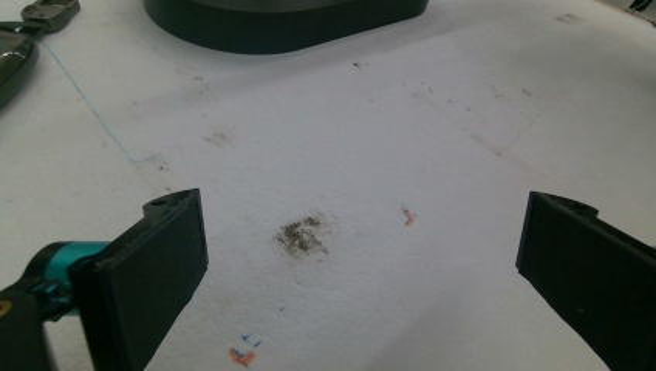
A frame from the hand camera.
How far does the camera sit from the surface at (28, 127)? The image puts the surface at (28, 127) at a depth of 0.164 m.
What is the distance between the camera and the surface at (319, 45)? The surface at (319, 45) appears at a camera distance of 0.266 m.
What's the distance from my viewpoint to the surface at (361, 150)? The camera is separated from the surface at (361, 150) by 0.197 m.
